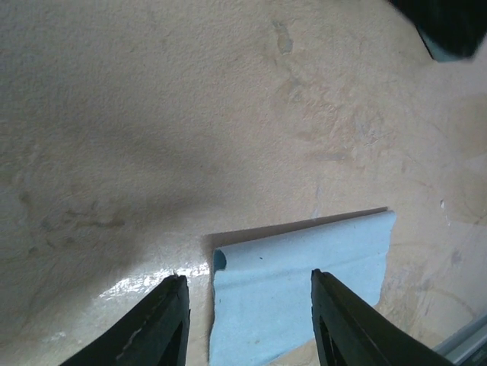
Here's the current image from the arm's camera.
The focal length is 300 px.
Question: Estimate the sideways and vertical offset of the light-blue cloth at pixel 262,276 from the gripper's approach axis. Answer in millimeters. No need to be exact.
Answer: 7 mm right and 29 mm down

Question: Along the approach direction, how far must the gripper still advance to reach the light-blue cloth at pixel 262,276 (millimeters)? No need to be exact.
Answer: 38 mm

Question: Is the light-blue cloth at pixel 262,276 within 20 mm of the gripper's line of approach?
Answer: nope

